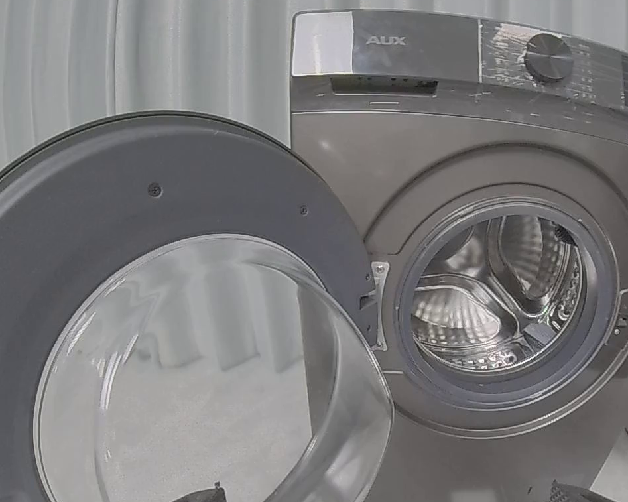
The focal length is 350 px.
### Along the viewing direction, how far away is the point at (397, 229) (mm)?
440 millimeters, roughly.

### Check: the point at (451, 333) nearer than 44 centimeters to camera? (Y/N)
N

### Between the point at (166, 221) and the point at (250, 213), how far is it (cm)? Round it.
7 centimeters

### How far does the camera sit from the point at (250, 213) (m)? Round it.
0.27 meters from the camera.

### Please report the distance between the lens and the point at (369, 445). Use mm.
303 millimeters or so.

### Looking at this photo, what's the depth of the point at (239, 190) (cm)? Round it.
About 26 centimeters from the camera.

